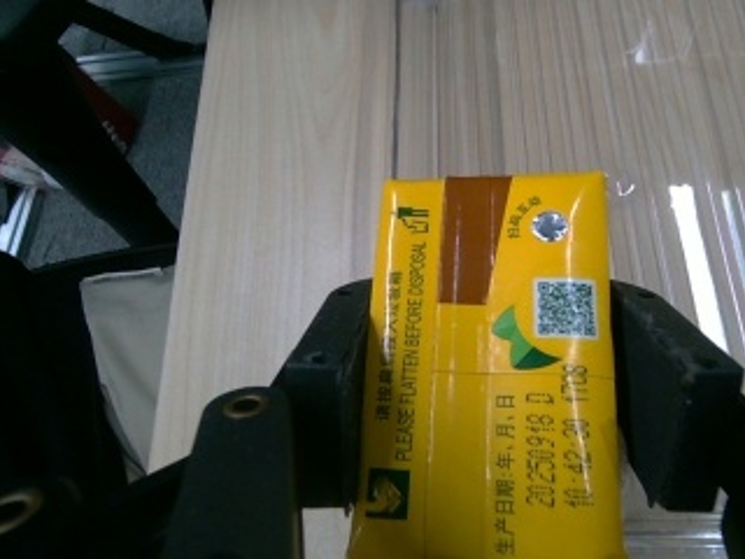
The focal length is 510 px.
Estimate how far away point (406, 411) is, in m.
0.064
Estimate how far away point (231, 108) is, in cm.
25.5
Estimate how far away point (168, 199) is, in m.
1.041
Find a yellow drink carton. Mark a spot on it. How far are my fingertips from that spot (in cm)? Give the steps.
Where the fingertips would meet: pixel (479, 309), depth ≈ 11.2 cm
Yellow drink carton: pixel (494, 348), depth ≈ 6.5 cm
Ahead = object depth - fingertip depth = 6.5 - 11.2 = -4.7 cm
Right of the fingertips ≈ -0.2 cm
Down from the fingertips ≈ 0.2 cm
Distance = sqrt(ahead^2 + right^2 + down^2) = sqrt((-4.7)^2 + (-0.2)^2 + 0.2^2) = 4.7 cm
